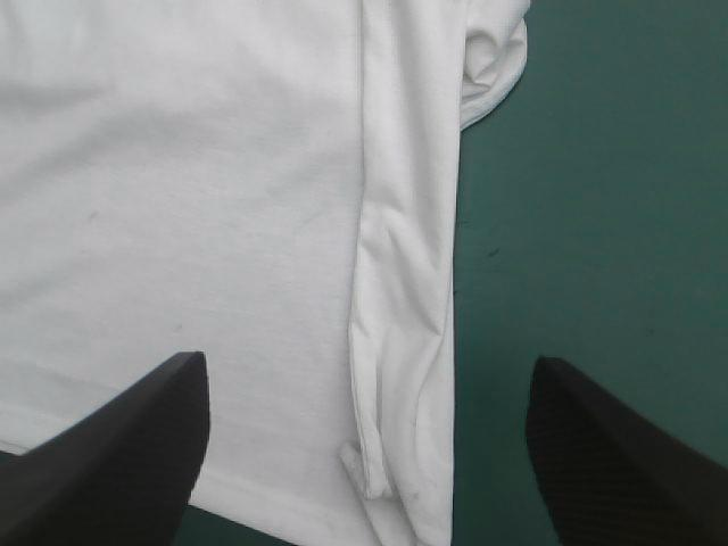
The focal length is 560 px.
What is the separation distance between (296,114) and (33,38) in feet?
0.627

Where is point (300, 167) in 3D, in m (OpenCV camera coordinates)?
(-0.037, -0.047, 0.334)

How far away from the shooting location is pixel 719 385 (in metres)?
0.279

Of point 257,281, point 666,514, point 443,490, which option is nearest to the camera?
point 666,514

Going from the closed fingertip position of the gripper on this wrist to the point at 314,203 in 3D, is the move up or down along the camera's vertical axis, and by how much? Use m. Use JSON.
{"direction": "up", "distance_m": 0.058}

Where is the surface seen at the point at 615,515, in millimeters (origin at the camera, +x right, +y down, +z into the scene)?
(38, 40, 85)

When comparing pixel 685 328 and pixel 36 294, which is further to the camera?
pixel 36 294

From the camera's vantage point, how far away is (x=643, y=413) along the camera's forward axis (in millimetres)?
283

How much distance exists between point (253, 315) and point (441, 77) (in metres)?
0.176

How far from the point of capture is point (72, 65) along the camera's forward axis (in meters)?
0.368

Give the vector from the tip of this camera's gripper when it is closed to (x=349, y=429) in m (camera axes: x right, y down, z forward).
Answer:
(-0.008, 0.066, 0.181)

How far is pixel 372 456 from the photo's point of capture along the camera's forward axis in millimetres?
275

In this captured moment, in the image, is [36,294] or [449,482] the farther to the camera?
[36,294]

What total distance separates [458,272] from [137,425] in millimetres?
239

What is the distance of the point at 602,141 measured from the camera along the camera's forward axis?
1.014 ft

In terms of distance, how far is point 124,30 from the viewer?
36.7cm

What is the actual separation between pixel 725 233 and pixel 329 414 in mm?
227

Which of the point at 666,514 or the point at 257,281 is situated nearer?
the point at 666,514

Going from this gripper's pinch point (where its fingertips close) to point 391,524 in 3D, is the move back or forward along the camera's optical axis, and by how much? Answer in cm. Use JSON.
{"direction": "forward", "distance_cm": 15.9}

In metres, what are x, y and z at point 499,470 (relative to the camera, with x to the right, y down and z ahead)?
(0.070, 0.114, 0.289)

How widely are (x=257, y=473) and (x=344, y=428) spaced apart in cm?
5.3

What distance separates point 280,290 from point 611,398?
0.241 meters

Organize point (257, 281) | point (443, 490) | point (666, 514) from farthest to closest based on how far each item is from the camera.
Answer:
point (257, 281), point (443, 490), point (666, 514)

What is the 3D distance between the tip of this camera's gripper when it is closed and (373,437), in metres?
0.169

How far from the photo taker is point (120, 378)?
0.329m

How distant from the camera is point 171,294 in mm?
333

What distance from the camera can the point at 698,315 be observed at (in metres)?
0.287
